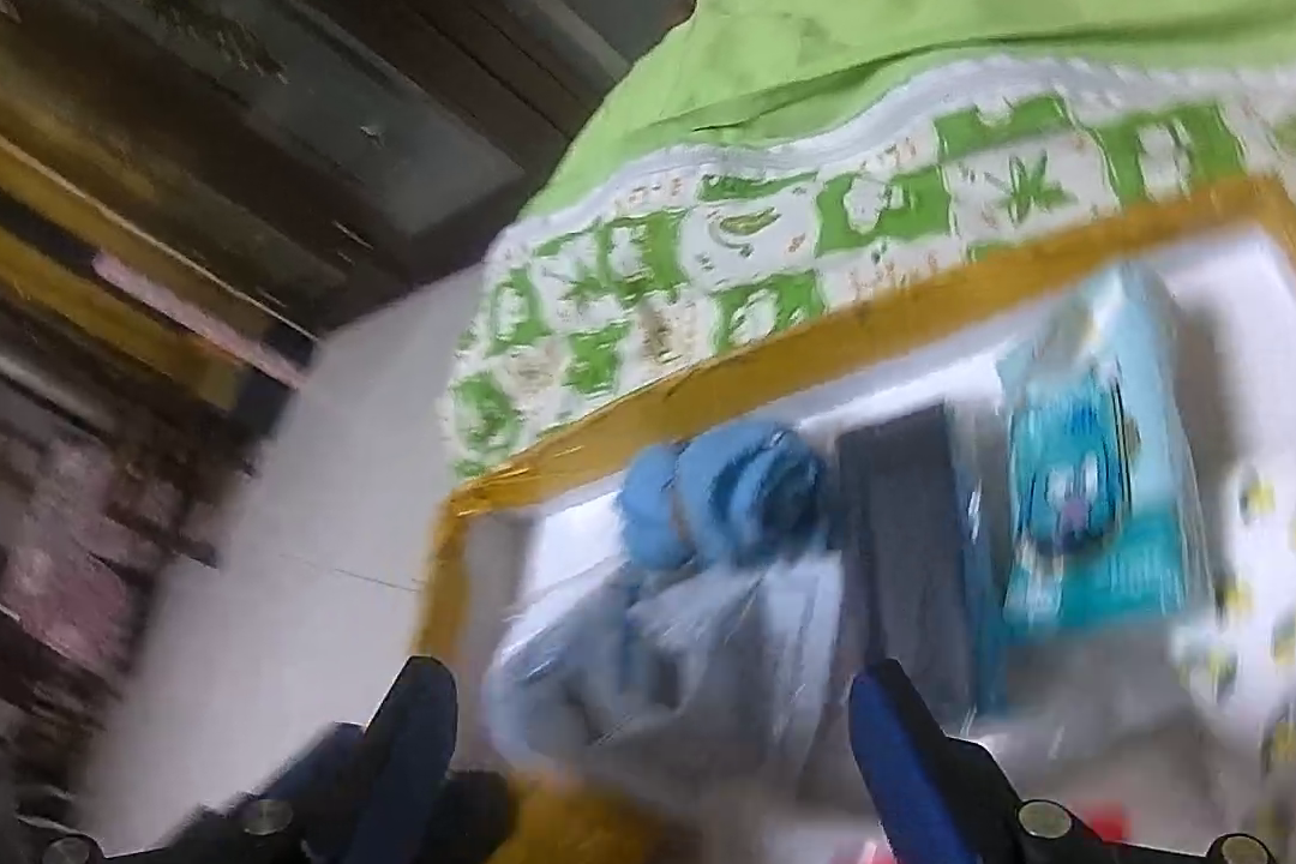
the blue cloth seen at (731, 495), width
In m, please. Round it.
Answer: 0.04
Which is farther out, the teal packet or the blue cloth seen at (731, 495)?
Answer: blue cloth
